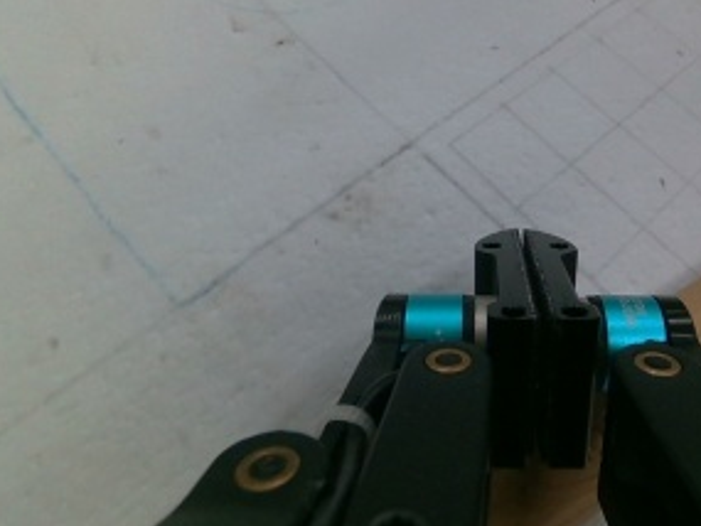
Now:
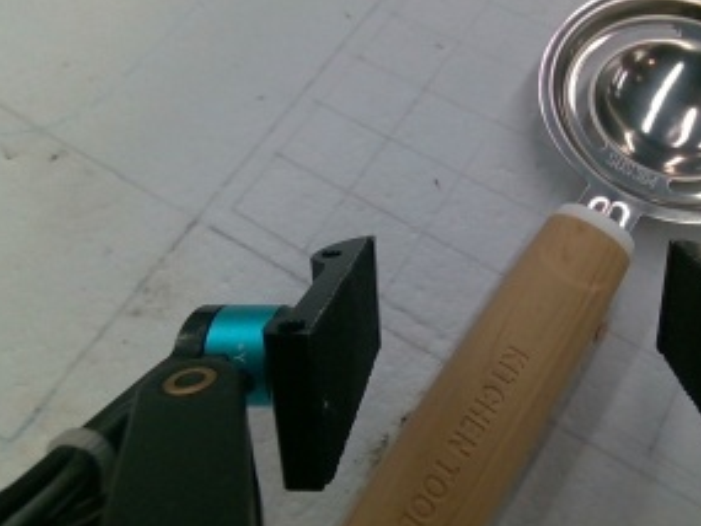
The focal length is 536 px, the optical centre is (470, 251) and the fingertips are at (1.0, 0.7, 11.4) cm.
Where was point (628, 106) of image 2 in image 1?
out of view
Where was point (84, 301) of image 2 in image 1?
[283, 188]
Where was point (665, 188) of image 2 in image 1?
out of view
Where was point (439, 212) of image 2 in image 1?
[661, 212]
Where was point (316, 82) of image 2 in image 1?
[552, 49]
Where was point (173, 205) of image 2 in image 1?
[390, 122]
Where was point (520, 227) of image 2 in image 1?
out of view
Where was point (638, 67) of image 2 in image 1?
out of view
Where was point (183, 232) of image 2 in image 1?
[395, 151]
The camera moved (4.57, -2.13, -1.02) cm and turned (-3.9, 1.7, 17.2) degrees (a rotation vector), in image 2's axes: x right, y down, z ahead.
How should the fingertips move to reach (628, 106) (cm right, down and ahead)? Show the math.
In image 1: out of view, so can't triangulate
Estimated depth: about 14.6 cm
Right of the camera = (x - centre x) * depth / focal length = (628 - 470) * 14.6 / 536 = 4.3 cm
Down from the camera = (y - centre y) * depth / focal length = (106 - 251) * 14.6 / 536 = -3.9 cm
Offset = (right, down, depth) - fingertips = (4.3, -3.9, 14.6) - (1.0, 0.7, 11.4) = (3.3, -4.6, 3.2) cm
Would closing now pinch that exact spot? no
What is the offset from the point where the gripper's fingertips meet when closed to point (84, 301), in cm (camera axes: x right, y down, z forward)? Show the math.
In image 1: (283, 188)
Lens distortion: small
Without the rotation = (283, 188) rotated by (3.9, -1.7, -17.2) degrees = (248, 212)
Disparity in x = 248 - 84 = 164 px
Pixels from centre = 248 - 470 = -222 px
Depth = (focal length * move right - pixels from centre * move ahead) / disparity = (536 * 4.57 - (-222) * (-1.02)) / 164 = (2449.52 - 226.44) / 164 = 2223.08 / 164 = 13.6 cm
Right of the camera = (x - centre x) * depth / focal length = (84 - 470) * 13.6 / 536 = -9.8 cm
Down from the camera = (y - centre y) * depth / focal length = (301 - 251) * 13.6 / 536 = 1.3 cm
Offset = (right, down, depth) - fingertips = (-9.8, 1.3, 13.6) - (1.0, 0.7, 11.4) = (-10.8, 0.6, 2.2) cm
Would closing now pinch that exact spot? no
